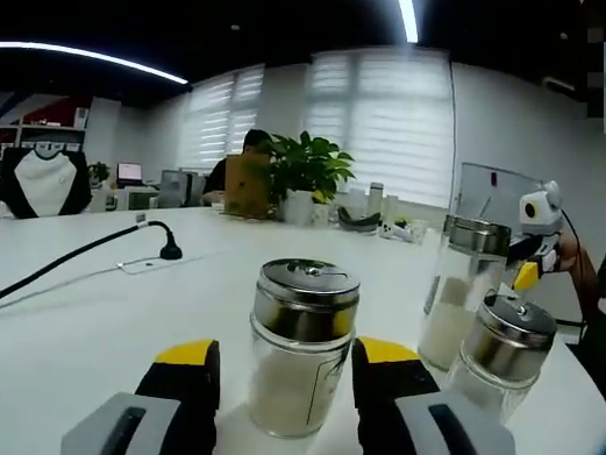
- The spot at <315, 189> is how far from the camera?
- 92.0 centimeters
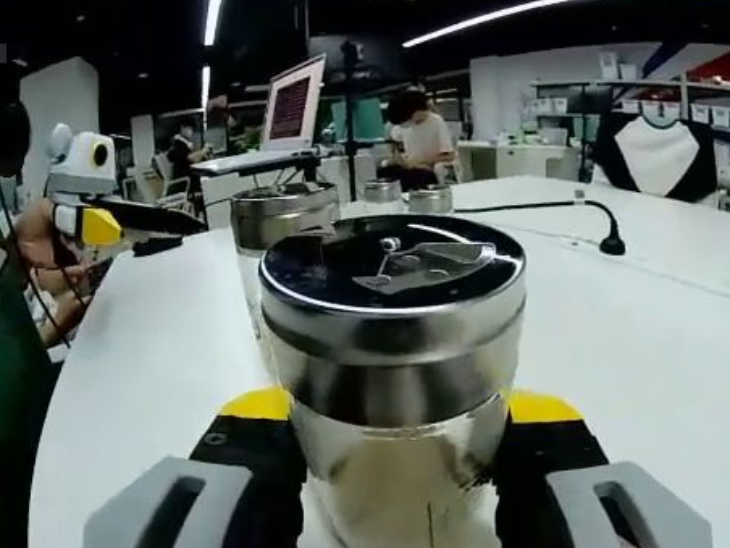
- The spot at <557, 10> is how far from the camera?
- 304.7 centimeters
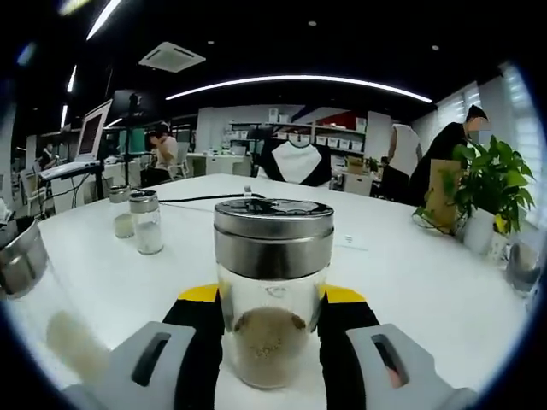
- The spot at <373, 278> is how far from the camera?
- 21.7 centimeters
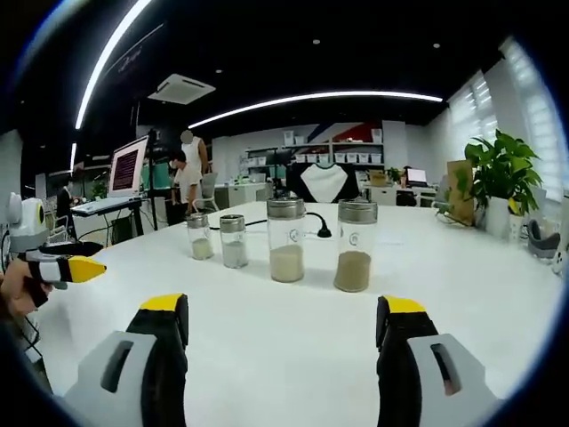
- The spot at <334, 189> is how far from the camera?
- 119.7 centimeters
